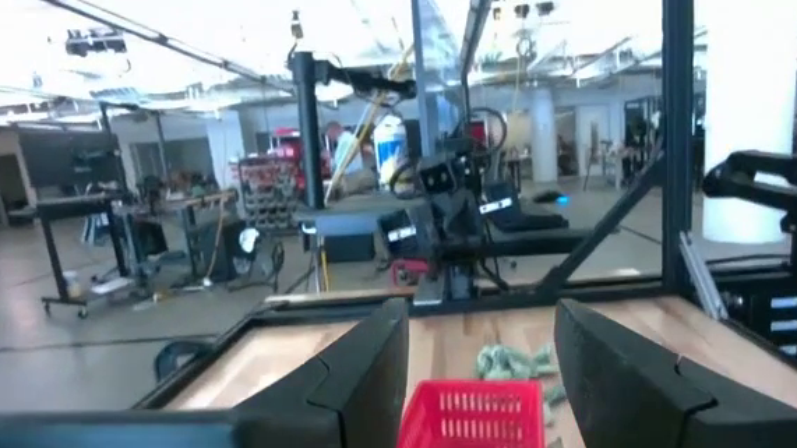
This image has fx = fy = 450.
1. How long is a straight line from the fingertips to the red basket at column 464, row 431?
35.3 centimeters.
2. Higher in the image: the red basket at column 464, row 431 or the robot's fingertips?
The robot's fingertips.
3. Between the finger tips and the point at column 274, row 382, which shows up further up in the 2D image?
The finger tips.
